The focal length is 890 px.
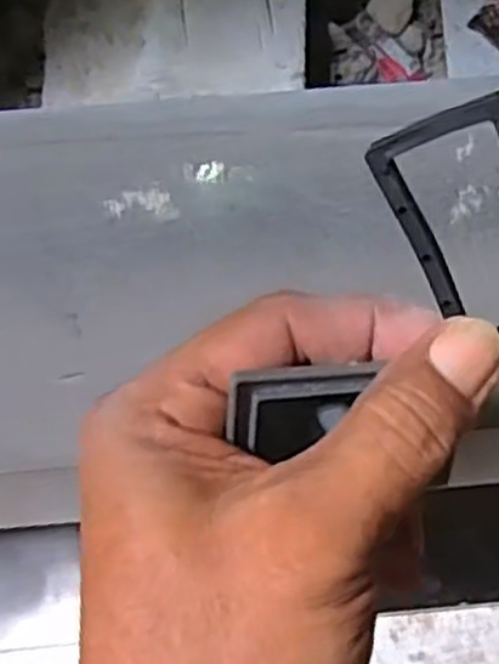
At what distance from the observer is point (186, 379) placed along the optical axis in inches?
8.33

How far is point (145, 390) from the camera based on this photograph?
212mm

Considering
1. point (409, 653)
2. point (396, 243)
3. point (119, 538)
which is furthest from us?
point (409, 653)

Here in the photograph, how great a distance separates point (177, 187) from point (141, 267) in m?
0.042

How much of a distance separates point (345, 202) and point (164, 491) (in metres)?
0.218

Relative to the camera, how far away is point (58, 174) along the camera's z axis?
40.1cm

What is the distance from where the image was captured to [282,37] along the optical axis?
753mm

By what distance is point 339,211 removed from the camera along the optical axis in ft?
1.257

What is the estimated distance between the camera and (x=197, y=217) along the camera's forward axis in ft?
1.275

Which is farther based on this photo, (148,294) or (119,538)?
(148,294)

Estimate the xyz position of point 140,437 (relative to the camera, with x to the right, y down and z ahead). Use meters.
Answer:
(-0.024, 0.023, 0.204)

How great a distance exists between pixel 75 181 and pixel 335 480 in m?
0.249

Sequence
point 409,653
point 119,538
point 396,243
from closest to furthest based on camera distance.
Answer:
point 119,538 → point 396,243 → point 409,653

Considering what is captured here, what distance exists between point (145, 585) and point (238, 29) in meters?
0.647

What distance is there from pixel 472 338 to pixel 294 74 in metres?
0.583

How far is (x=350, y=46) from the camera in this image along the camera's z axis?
823 mm

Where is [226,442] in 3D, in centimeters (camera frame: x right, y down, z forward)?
(-0.5, 2.6, 21.0)

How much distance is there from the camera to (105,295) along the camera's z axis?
0.377 m

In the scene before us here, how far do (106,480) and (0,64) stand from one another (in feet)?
2.461

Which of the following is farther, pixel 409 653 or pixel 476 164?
pixel 409 653

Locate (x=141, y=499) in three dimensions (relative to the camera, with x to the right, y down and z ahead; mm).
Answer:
(-22, 36, 195)

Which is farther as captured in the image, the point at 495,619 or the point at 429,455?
the point at 495,619

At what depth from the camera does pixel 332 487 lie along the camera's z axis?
0.625ft
